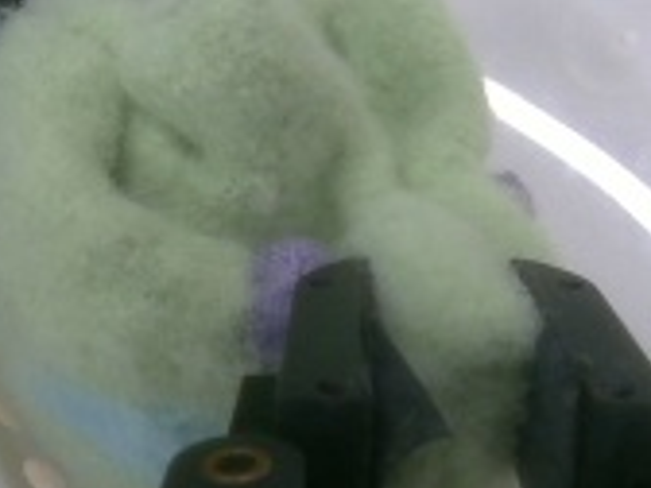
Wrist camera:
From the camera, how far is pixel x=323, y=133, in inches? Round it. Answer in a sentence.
Looking through the camera, pixel x=323, y=133 is about 4in away.
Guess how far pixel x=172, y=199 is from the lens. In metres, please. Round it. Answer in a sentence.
Pixel x=172, y=199 lies at roughly 0.11m from the camera.
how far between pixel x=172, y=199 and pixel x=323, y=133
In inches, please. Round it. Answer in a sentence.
The straight-line distance between pixel x=172, y=199 and pixel x=323, y=133 is 1in.
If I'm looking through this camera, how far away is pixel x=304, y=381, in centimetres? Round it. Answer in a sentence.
Pixel x=304, y=381 appears at a camera distance of 7cm.
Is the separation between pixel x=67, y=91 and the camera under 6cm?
No.
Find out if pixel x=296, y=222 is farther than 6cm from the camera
Yes.
